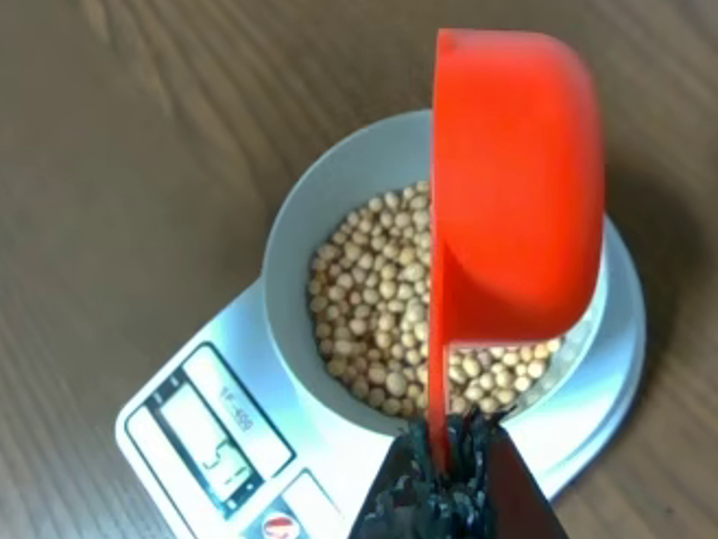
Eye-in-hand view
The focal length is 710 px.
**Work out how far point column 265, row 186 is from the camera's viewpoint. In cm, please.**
around 36.8 cm

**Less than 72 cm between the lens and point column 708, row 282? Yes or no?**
yes

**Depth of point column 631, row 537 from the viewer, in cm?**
around 27.3 cm

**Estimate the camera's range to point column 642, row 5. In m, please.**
around 0.344 m

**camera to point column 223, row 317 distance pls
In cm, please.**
around 32.5 cm

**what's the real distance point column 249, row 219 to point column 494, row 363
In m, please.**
around 0.158 m

